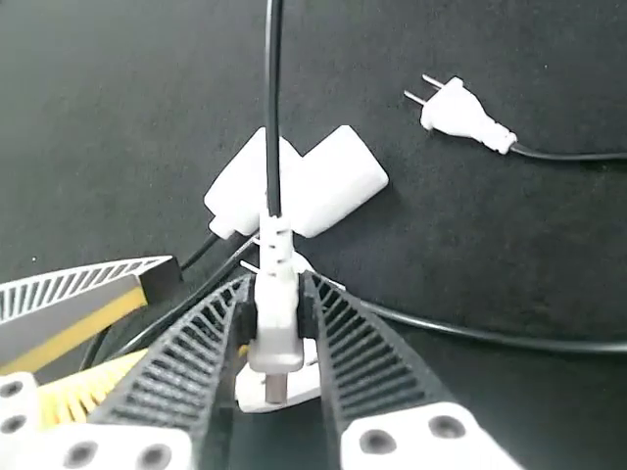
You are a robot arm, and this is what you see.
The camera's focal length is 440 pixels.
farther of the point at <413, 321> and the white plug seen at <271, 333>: the point at <413, 321>
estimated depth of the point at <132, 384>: 8.7 cm
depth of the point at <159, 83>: 32.0 cm
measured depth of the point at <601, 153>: 16.9 cm
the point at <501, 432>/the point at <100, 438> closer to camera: the point at <100, 438>
